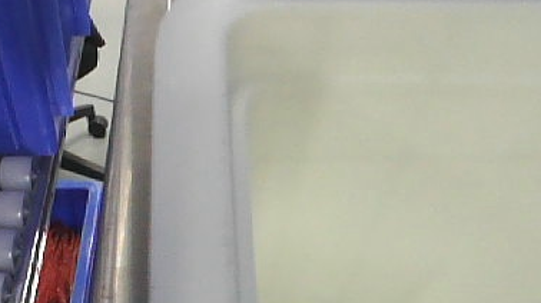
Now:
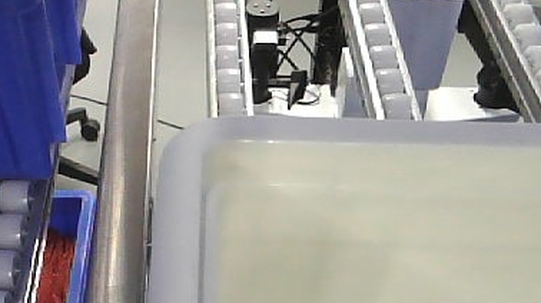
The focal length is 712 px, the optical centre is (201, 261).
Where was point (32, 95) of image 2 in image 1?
[36, 60]
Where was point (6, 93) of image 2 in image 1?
[8, 57]
